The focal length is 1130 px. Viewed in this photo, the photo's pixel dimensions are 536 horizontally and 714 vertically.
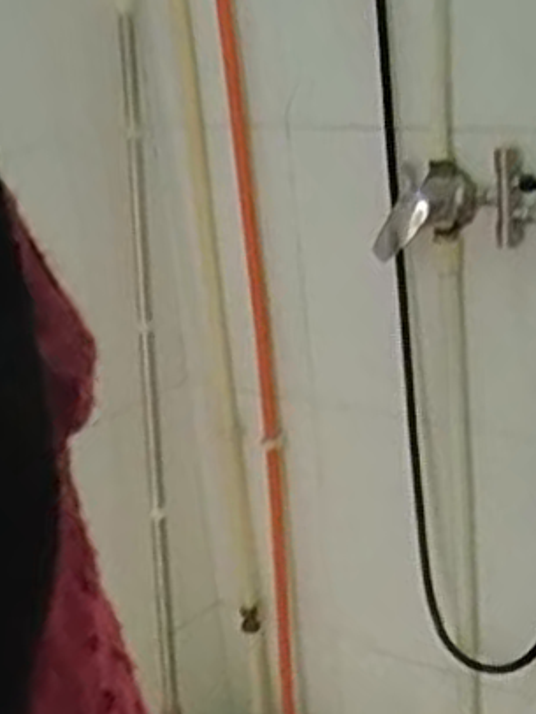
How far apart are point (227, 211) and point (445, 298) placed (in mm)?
341

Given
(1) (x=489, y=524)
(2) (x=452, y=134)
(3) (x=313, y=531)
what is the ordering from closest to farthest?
(2) (x=452, y=134), (1) (x=489, y=524), (3) (x=313, y=531)

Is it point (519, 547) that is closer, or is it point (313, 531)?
point (519, 547)

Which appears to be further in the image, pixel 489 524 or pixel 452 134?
pixel 489 524

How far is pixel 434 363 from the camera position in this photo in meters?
1.44

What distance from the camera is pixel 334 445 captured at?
5.060 feet

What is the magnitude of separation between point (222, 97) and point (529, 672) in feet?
2.87

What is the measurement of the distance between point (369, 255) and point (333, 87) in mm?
211

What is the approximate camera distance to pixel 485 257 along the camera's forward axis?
132.5 centimetres

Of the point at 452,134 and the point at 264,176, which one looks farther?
the point at 264,176

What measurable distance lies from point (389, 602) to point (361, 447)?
241 millimetres

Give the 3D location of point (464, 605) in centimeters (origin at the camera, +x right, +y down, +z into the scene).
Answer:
(25.8, 32.7, 146.4)

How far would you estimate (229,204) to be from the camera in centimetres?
155.3

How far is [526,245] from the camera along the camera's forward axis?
1284 millimetres

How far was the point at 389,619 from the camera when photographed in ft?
5.22

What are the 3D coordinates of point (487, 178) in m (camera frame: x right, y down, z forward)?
(0.252, -0.204, 1.285)

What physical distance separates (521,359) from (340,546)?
0.42m

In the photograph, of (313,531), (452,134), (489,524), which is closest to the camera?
(452,134)

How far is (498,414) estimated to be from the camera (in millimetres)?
1390

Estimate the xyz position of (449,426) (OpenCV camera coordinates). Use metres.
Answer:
(0.234, 0.090, 1.447)

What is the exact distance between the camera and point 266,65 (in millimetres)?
1455

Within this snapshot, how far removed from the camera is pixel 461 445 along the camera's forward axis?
4.711 feet

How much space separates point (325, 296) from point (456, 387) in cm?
20.8
